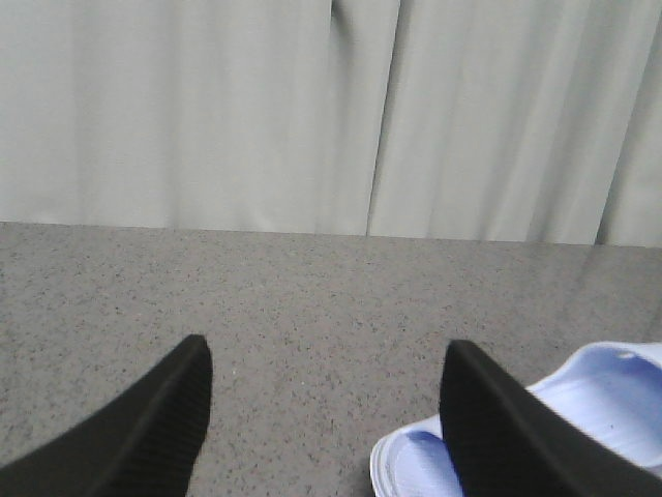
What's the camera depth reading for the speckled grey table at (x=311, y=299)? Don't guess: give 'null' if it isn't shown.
51.5 centimeters.

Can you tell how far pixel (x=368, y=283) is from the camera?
56.7 centimeters.

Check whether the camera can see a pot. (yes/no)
No.

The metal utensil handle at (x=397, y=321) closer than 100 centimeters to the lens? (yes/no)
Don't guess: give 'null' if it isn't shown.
null

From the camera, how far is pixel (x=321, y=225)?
68.4 centimeters.

